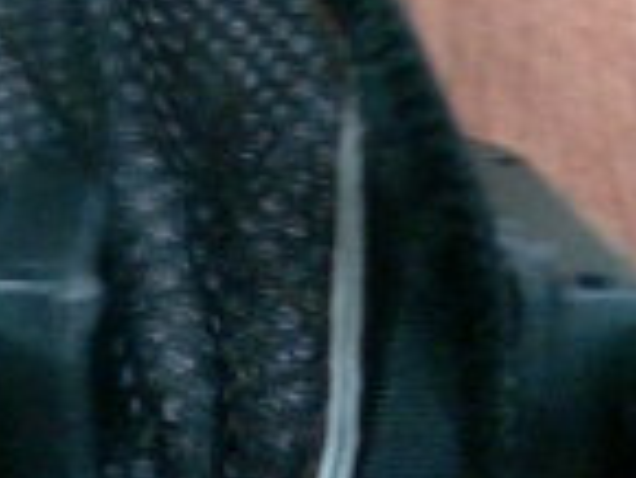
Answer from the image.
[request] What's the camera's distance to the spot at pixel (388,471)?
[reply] ~3.5 inches
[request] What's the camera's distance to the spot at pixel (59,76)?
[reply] ~3.7 inches
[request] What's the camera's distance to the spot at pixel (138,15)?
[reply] ~3.6 inches
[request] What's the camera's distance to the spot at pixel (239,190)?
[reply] ~3.7 inches
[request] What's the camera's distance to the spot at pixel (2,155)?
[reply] ~3.9 inches
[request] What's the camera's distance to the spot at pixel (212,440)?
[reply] ~3.8 inches
